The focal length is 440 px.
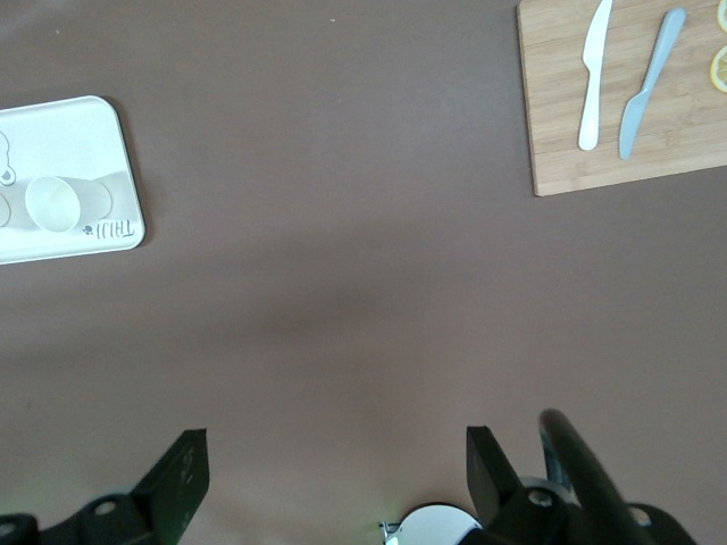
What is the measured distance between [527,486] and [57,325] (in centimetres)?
82.4

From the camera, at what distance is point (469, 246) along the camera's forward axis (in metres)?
0.618

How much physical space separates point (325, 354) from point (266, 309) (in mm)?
115

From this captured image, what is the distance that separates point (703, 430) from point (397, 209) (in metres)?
0.566

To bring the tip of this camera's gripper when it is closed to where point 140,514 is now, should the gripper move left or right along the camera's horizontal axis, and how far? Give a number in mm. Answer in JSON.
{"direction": "left", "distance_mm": 44}

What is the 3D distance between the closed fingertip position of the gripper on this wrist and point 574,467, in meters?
0.085

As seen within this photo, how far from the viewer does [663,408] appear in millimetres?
649

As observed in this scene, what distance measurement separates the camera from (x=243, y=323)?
2.243 feet

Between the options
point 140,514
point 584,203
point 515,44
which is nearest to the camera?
point 140,514

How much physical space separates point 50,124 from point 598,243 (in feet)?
2.613

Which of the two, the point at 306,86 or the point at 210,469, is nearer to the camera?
the point at 306,86

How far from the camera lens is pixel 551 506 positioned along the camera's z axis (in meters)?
0.100

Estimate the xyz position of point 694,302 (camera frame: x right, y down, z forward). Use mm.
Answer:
(457, 39, 605)

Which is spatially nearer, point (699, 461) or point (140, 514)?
point (140, 514)

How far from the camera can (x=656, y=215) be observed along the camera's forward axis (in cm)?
58.2

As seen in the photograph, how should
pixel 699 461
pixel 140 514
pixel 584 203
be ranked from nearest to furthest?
pixel 140 514 < pixel 584 203 < pixel 699 461

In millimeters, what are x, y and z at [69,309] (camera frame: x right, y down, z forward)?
(-483, 57, 710)

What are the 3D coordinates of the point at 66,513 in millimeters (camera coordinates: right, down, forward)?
(-566, 452, 822)

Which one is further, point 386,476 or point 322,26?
point 386,476

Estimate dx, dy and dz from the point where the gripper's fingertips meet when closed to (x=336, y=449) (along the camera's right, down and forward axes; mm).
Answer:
(-38, 229, 560)

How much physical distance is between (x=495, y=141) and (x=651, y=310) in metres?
0.325

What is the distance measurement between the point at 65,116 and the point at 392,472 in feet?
2.425

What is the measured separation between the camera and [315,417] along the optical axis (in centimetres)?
71.3

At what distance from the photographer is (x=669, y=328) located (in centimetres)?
61.8

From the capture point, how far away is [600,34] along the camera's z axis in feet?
1.730

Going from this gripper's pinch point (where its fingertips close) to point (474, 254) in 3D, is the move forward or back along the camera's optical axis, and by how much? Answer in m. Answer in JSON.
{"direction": "forward", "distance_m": 0.457}

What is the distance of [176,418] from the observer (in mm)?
742
